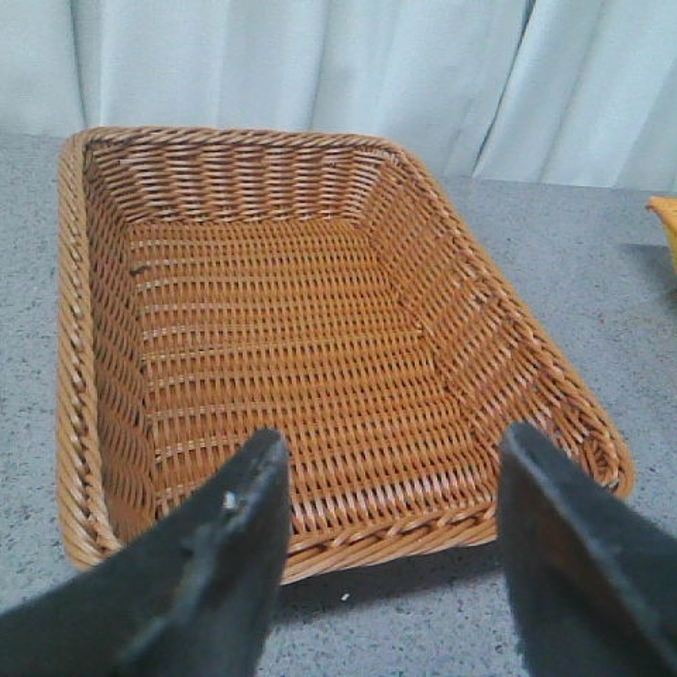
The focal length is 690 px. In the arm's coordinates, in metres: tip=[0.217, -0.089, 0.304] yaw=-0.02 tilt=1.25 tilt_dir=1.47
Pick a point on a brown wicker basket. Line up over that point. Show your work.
Brown wicker basket: pixel (320, 545)
Going straight down, the gripper lands: below the picture
Gap right in the picture ≈ 0.007 m
Gap up in the picture ≈ 0.072 m
Picture right, in the arm's axes = (cos(yaw), sin(yaw)) = (cos(-0.02), sin(-0.02)) = (1.000, -0.020)
Picture up, in the arm's axes = (-sin(yaw), cos(yaw)) = (0.020, 1.000)
Move = gap right · picture right + gap up · picture up = 0.007 · (1.000, -0.020) + 0.072 · (0.020, 1.000) = (0.008, 0.072) m
Goal = tip + move = (0.217, -0.089) + (0.008, 0.072) = (0.225, -0.017) m
Distance to move = √(0.008² + 0.072²) = 0.072 m
Lined up to begin with (within 0.02 m)? 0.072 ≥ 0.02, so no
